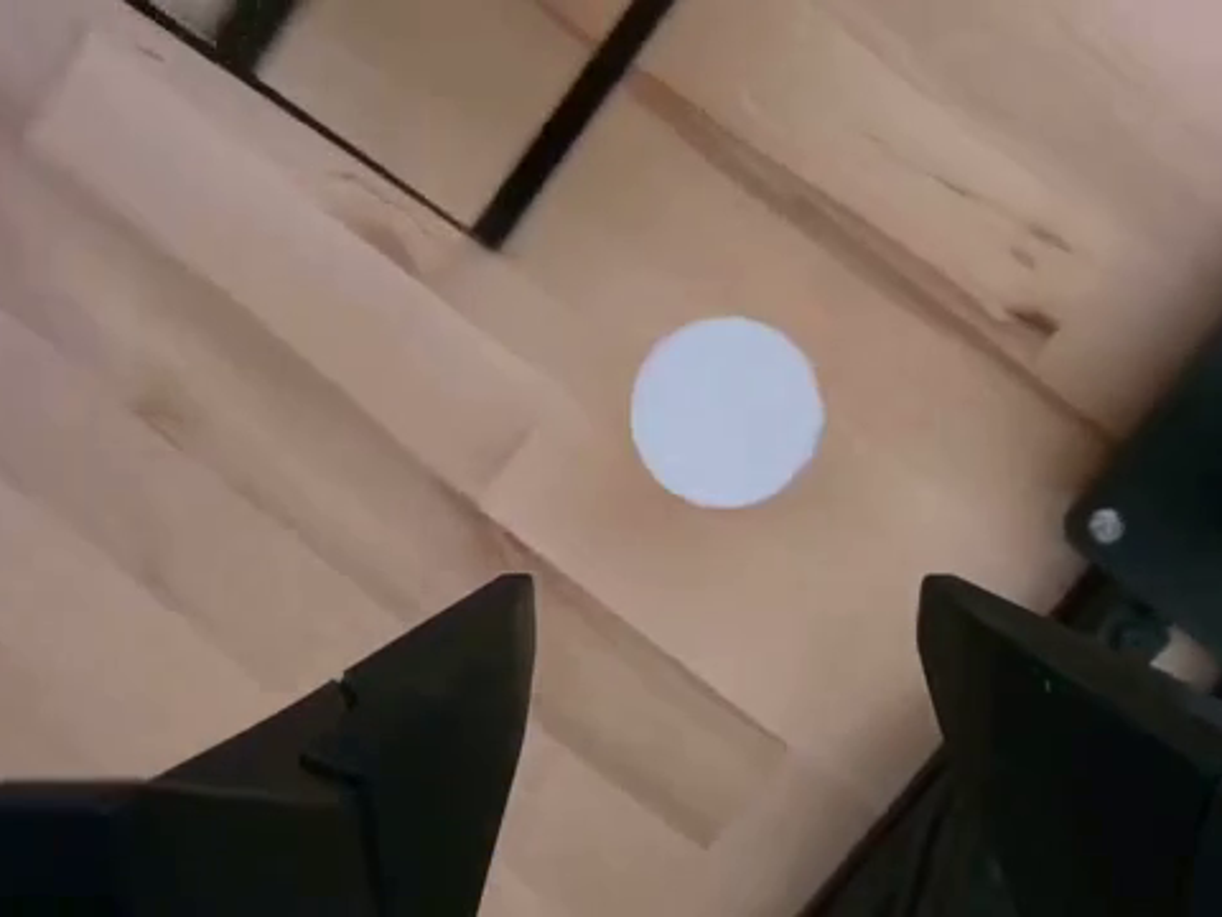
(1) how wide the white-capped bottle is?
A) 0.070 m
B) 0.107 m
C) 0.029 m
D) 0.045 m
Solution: D)
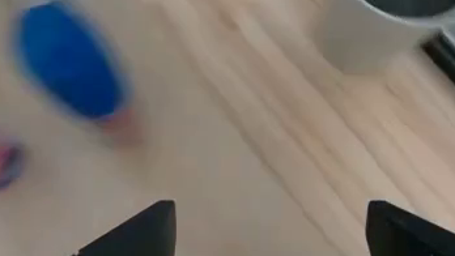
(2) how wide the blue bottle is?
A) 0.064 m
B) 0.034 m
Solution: B)
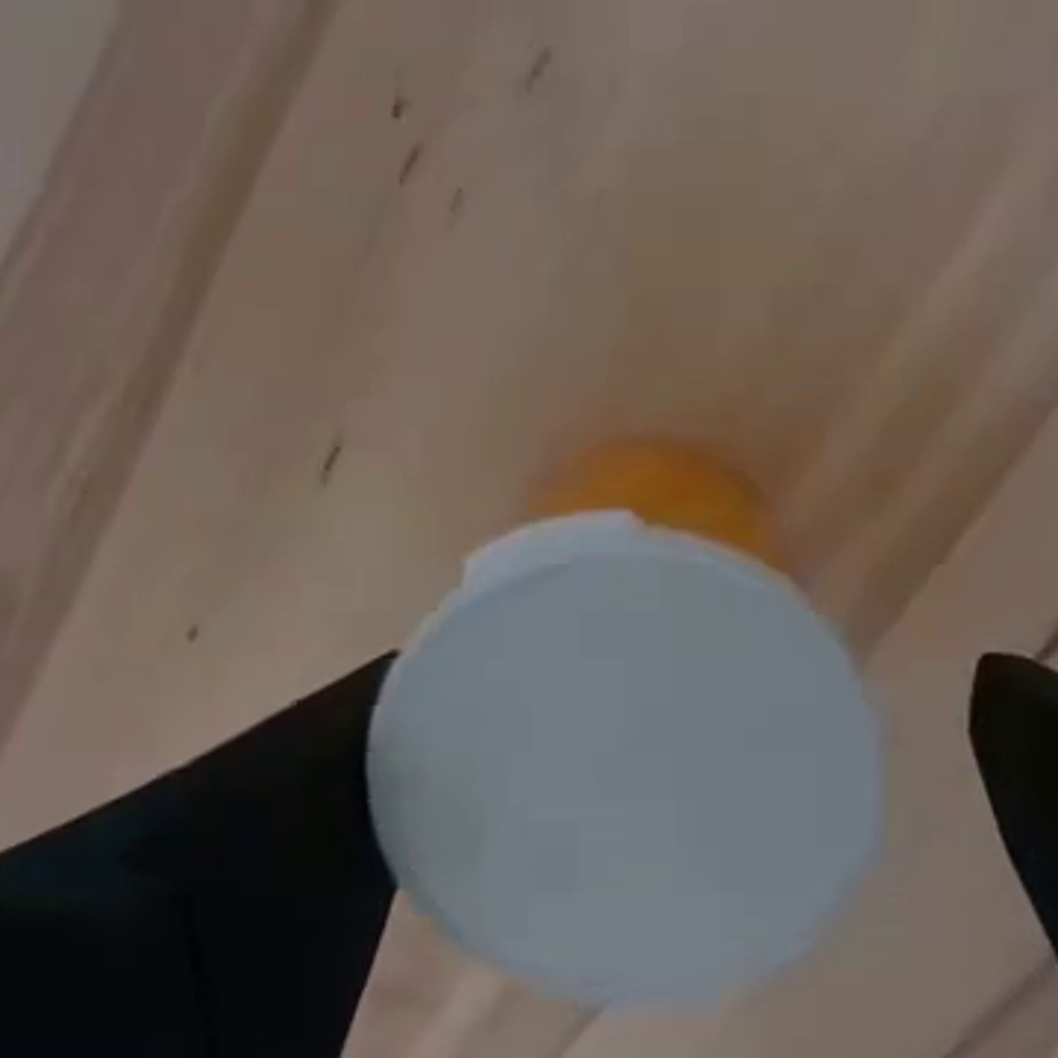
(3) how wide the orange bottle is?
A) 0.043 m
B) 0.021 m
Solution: A)
